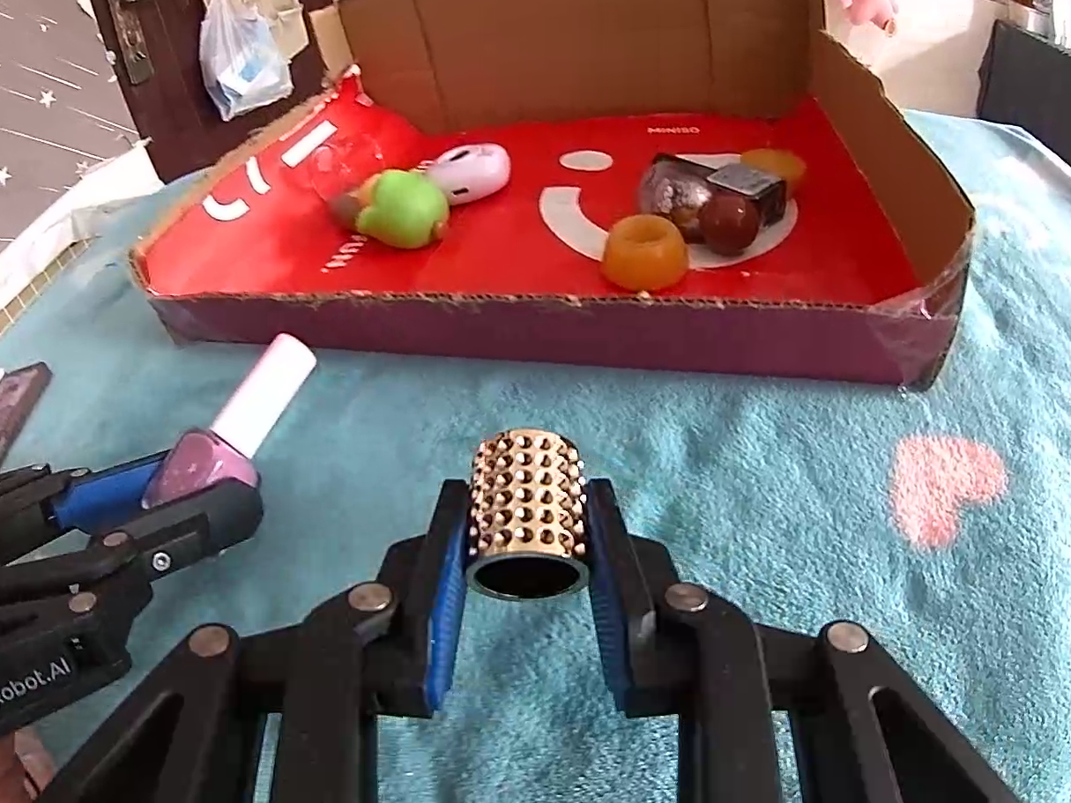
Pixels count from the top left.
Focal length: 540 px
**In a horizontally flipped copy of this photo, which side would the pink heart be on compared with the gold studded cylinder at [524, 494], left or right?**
left

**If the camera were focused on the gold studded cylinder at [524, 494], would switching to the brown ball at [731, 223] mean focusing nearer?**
no

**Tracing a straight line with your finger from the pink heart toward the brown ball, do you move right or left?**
left

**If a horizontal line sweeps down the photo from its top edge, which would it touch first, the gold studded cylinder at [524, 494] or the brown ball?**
the brown ball

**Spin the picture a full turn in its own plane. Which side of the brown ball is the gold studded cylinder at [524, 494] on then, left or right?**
left

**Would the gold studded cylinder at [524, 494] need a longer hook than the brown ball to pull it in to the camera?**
no

